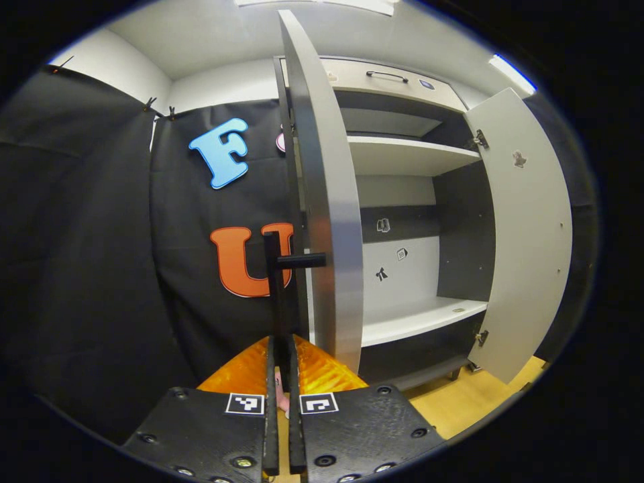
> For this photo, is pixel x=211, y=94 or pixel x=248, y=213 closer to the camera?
pixel x=248, y=213
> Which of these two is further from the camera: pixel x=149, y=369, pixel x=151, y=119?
pixel x=151, y=119
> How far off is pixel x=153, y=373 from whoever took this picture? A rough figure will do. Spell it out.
forty-seven centimetres
